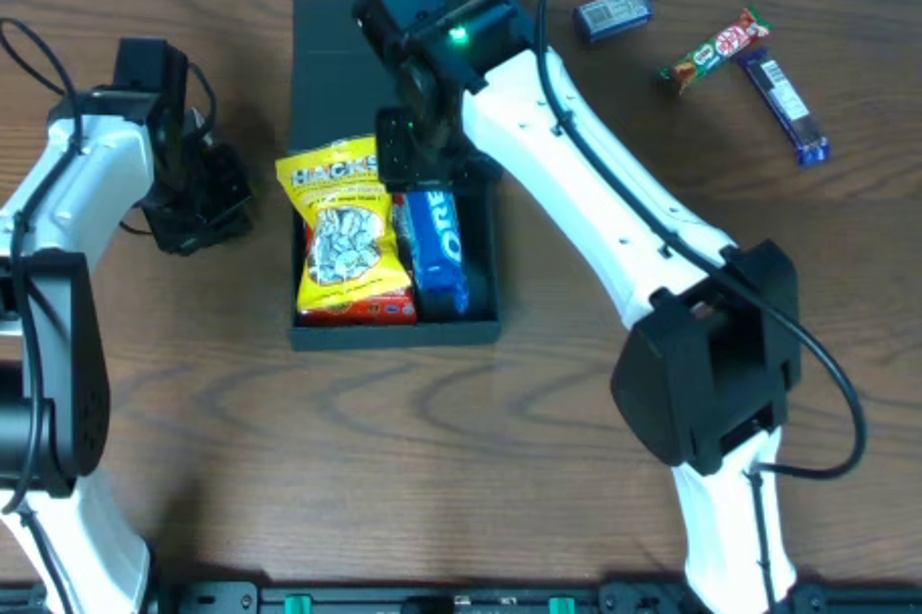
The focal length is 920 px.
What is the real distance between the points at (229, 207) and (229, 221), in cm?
2.4
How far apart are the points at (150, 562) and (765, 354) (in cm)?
46.5
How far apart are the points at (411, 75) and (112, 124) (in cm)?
21.3
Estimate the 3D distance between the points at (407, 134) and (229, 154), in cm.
18.8
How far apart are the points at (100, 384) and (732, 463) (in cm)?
37.5
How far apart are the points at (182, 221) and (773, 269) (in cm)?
50.6
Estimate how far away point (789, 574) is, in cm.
66.0
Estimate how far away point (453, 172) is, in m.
0.74
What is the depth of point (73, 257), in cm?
48.6
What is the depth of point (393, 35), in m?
0.66
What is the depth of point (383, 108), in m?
0.75
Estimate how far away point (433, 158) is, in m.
0.71
